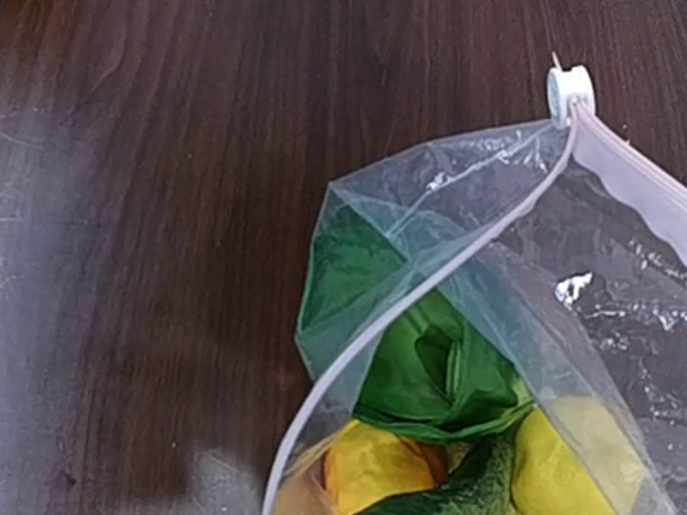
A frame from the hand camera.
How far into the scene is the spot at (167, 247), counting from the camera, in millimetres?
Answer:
Approximately 328 mm
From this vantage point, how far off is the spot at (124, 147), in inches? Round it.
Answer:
Approximately 13 in
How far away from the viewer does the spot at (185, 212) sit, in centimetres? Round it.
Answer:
Approximately 34 cm
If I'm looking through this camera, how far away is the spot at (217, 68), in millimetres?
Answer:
Approximately 362 mm
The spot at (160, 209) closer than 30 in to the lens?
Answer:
Yep
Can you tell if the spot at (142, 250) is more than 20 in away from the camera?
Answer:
Nope
